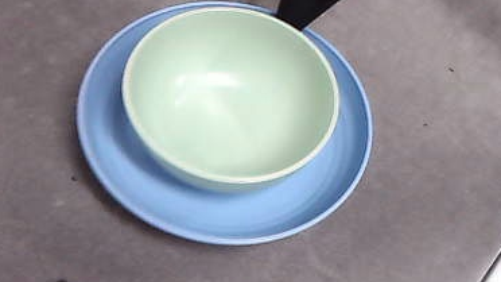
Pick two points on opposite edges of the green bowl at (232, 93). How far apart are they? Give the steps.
Physical size: about 14.4 cm
Opposite edges: (149, 149), (311, 41)
Size in pixels = sqrt((311 - 149)^2 + (149 - 41)^2) = 195 px
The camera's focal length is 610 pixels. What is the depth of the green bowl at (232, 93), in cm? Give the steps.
Distance from the camera = focal length * physical size / size in pixels = 610 * 14.4 / 195 = 45.0 cm
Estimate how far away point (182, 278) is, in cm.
39.3
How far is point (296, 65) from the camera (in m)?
0.463
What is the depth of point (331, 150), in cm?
46.4
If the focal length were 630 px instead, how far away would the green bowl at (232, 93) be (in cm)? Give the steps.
Distance from the camera = focal length * physical size / size in pixels = 630 * 14.4 / 195 = 46.5 cm
